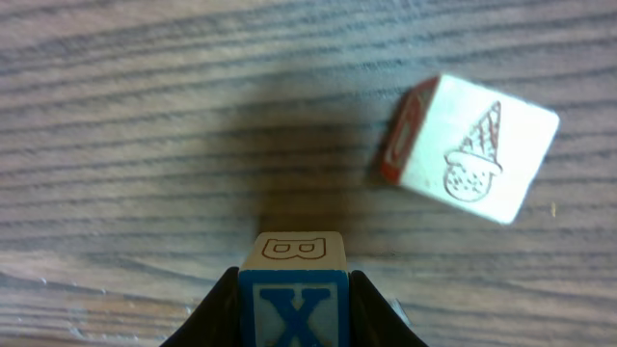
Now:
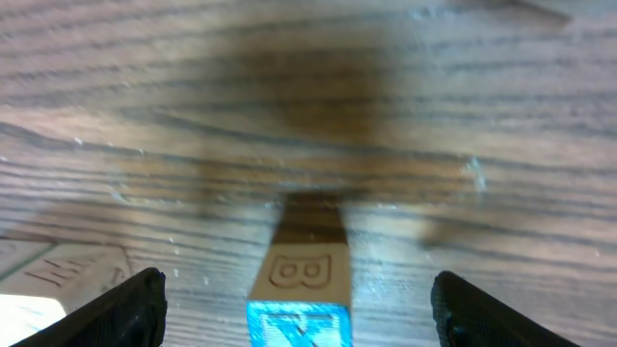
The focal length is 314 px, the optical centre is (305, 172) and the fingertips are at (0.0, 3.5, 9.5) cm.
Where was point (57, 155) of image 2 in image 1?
[21, 293]
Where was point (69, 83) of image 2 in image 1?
[43, 231]
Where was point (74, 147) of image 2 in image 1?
[39, 286]
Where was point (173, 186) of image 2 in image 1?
[130, 323]
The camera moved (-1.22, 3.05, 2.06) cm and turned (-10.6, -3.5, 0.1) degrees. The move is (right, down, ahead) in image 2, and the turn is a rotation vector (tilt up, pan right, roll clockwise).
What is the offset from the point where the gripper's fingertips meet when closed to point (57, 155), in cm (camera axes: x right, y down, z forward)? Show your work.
Match in image 1: (21, 293)
Lens distortion: small
Corrected for the turn = (21, 293) rotated by (10.6, 3.5, -0.1) degrees = (67, 226)
Shift in y = 226 − 155 = 71 px
Pixels from centre = 226 − 172 = 54 px
Depth = (focal length × move down − pixels from centre × move ahead) ÷ shift = (314 × 3.05 − 54 × 2.06) ÷ 71 = (957.7 − 111.24) ÷ 71 = 846.46 ÷ 71 = 11.9 cm
Right of the camera = (x − centre x) × depth ÷ focal length = (57 − 305) × 11.9 ÷ 314 = -9.4 cm
Down from the camera = (y − centre y) × depth ÷ focal length = (155 − 172) × 11.9 ÷ 314 = -0.6 cm
Offset = (right, down, depth) − fingertips = (-9.4, -0.6, 11.9) − (0.0, 3.5, 9.5) = (-9.4, -4.1, 2.4) cm
Between the fingers? no
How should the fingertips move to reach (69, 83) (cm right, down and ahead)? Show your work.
Match in image 1: (43, 231)
Lens distortion: small
Corrected for the turn = (43, 231) rotated by (10.6, 3.5, -0.1) degrees = (78, 171)
Shift in y = 171 − 83 = 88 px
Pixels from centre = 171 − 172 = -1 px
Depth = (focal length × move down − pixels from centre × move ahead) ÷ shift = (314 × 3.05 − (-1) × 2.06) ÷ 88 = (957.7 − (-2.06)) ÷ 88 = 959.76 ÷ 88 = 10.9 cm
Right of the camera = (x − centre x) × depth ÷ focal length = (69 − 305) × 10.9 ÷ 314 = -8.2 cm
Down from the camera = (y − centre y) × depth ÷ focal length = (83 − 172) × 10.9 ÷ 314 = -3.1 cm
Offset = (right, down, depth) − fingertips = (-8.2, -3.1, 10.9) − (0.0, 3.5, 9.5) = (-8.2, -6.6, 1.4) cm
Between the fingers? no
